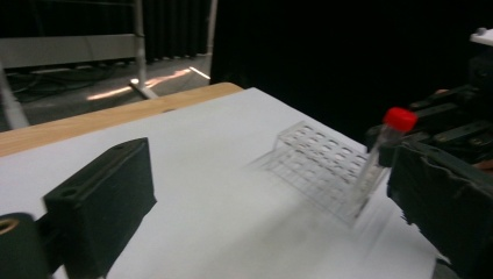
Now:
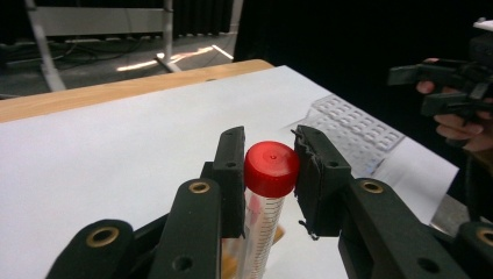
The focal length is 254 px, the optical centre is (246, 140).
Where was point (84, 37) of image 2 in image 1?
[52, 67]
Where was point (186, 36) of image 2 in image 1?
[162, 60]
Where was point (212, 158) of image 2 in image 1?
[153, 217]
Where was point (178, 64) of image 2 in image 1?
[154, 89]
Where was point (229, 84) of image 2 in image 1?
[187, 114]
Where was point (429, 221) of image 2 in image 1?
[430, 274]
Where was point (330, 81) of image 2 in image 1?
[309, 98]
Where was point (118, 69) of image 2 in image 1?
[88, 98]
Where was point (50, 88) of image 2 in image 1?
[10, 124]
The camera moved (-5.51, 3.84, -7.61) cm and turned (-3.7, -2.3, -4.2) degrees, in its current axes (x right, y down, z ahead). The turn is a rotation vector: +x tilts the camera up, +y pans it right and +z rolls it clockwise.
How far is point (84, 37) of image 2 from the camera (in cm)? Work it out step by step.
Match in image 1: (52, 67)
Lens distortion: small
With the camera's turn undone = (52, 67) rotated by (3.7, 2.3, 4.2) degrees = (70, 38)
Shift in x = 70 − 84 = -14 px
Pixels from centre = 70 − 246 = -176 px
Depth = (focal length × move right − pixels from centre × move ahead) / shift = (254 × (-5.51) − (-176) × (-7.61)) / (-14) = (-1399.54 − 1339.36) / (-14) = -2738.9 / (-14) = 195.6 cm
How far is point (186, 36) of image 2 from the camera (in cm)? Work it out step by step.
Match in image 1: (162, 60)
Lens distortion: small
With the camera's turn undone = (162, 60) rotated by (3.7, 2.3, 4.2) degrees = (178, 37)
Shift in x = 178 − 186 = -8 px, too small to triangulate
Depth by eye ≈ 244.8 cm
